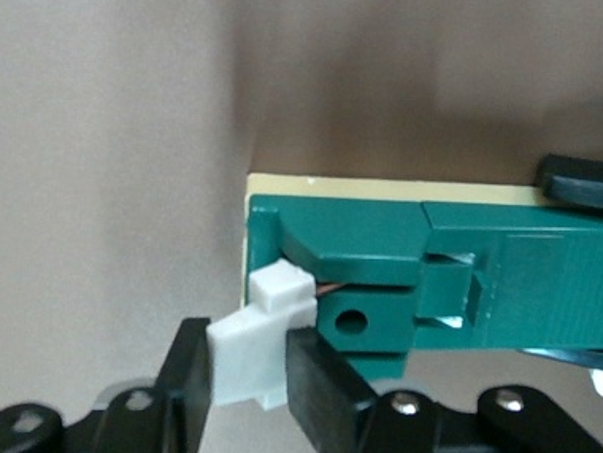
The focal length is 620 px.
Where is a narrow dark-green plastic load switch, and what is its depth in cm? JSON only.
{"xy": [421, 264], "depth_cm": 16.3}
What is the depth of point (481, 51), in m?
0.192
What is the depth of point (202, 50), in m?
0.188
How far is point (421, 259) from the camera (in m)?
0.163
